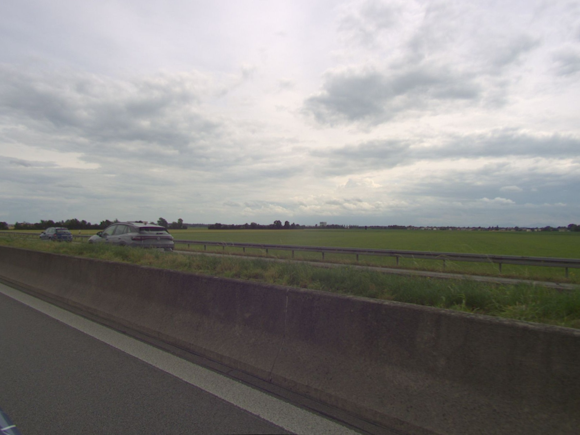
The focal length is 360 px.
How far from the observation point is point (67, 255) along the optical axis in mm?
7649

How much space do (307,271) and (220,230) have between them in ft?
12.6

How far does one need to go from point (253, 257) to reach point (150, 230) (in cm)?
725

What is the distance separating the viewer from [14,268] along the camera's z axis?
899 cm

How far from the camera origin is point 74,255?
7.31 metres

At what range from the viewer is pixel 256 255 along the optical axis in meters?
5.49

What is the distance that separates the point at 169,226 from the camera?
1135cm

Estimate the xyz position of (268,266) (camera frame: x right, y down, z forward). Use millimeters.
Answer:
(-916, 2030, 15288)

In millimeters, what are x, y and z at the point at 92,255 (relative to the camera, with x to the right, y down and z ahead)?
(-4119, 773, 7275)

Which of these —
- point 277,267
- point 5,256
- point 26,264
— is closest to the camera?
point 26,264

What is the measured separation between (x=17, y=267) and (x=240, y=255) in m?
6.93

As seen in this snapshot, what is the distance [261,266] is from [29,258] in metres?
8.48

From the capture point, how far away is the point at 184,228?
1098 cm

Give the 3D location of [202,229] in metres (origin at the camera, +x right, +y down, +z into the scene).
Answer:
(-2.69, 0.34, 10.90)

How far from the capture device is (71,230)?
28042 mm

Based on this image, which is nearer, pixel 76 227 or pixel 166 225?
pixel 166 225

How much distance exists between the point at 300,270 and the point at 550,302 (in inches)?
439

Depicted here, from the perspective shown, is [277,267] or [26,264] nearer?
[26,264]

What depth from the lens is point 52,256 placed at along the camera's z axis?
750 centimetres

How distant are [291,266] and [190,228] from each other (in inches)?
226

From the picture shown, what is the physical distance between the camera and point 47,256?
766 cm

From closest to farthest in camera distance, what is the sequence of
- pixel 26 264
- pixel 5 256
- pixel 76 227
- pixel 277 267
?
pixel 26 264 → pixel 5 256 → pixel 277 267 → pixel 76 227
